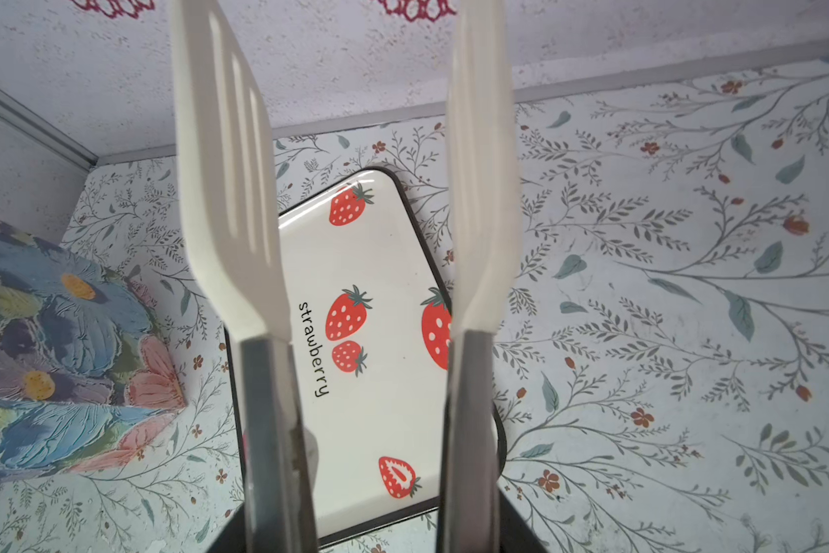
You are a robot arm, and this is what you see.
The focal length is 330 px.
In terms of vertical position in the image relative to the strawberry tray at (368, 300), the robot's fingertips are further down.
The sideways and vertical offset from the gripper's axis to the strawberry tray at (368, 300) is 0.6 cm to the left and 9.3 cm down.
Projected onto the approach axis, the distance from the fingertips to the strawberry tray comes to 27.5 cm.
